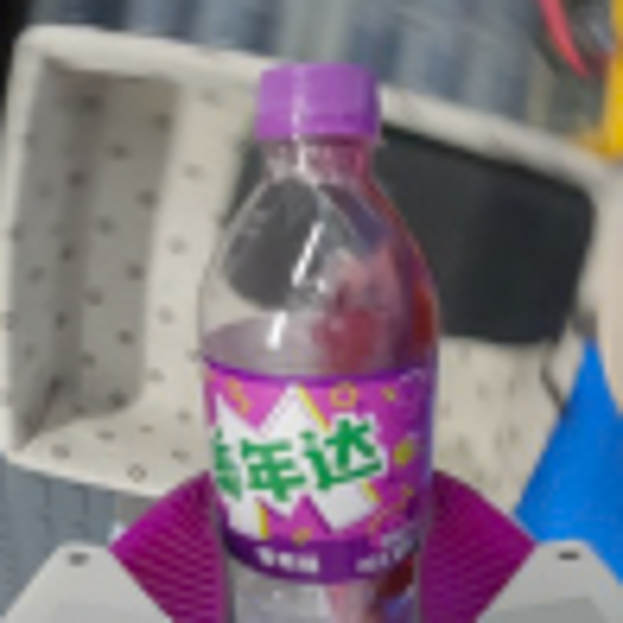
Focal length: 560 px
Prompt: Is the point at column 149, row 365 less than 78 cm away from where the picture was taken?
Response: Yes.

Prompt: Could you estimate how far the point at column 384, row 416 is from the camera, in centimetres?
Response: About 10.4 cm.

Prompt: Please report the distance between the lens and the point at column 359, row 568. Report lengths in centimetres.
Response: About 11.1 cm.

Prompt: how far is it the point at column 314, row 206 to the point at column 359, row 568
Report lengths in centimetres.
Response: About 7.7 cm.

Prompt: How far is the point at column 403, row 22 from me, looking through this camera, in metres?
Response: About 0.333 m.

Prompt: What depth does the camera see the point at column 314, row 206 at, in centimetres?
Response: About 10.5 cm.

